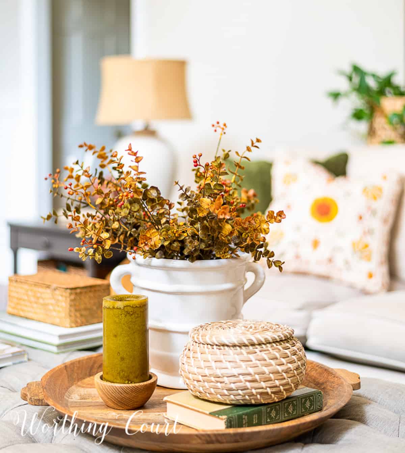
Looking at this photo, what's the depth of the green hardcover book at <240, 412>? Answer in cm. 144
Give an estimate of the distance between the green hardcover book at <240, 412> and the woven plant basket at <243, 362>. Answer in cm. 8
In this picture, how far from the camera is the woven plant basket at <243, 362>? Answer in cm. 146
Estimate the distance from the camera to the sofa cushion at <334, 223>. Answer in cm. 260
At what distance from the camera does the table lamp appear? Answer in cm. 361
